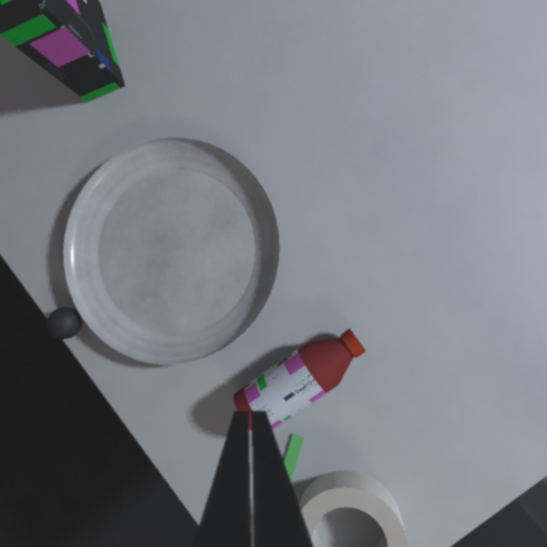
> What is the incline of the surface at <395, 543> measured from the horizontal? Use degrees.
1
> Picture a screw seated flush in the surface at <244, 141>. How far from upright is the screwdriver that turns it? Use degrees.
0
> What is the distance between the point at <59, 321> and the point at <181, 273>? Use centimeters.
16
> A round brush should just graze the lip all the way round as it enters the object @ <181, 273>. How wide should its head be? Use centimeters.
27
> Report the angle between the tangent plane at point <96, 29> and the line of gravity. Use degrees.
0
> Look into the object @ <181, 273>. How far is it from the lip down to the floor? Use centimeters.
2
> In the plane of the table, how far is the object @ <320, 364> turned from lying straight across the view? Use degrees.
35
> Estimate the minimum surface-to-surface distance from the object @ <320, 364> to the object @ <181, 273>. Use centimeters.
5
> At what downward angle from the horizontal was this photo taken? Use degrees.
81
